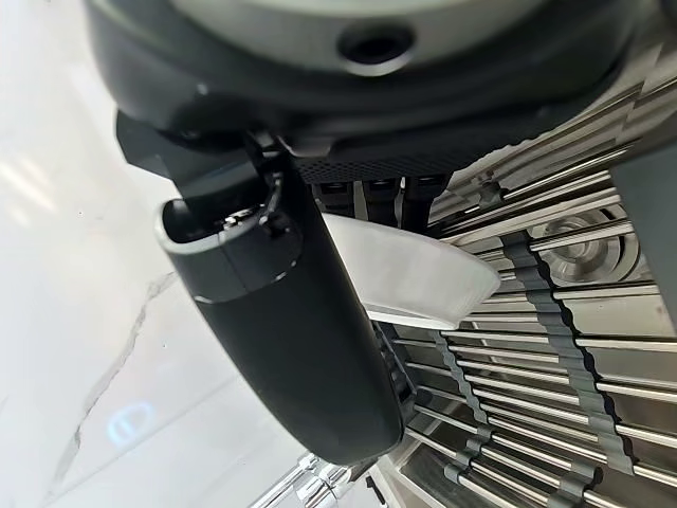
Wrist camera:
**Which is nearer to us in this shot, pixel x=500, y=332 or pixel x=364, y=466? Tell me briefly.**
pixel x=500, y=332

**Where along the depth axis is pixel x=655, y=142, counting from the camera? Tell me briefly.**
I'd estimate 7.0 centimeters.

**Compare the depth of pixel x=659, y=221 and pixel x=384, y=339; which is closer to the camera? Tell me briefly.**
It looks like pixel x=659, y=221 is nearer.

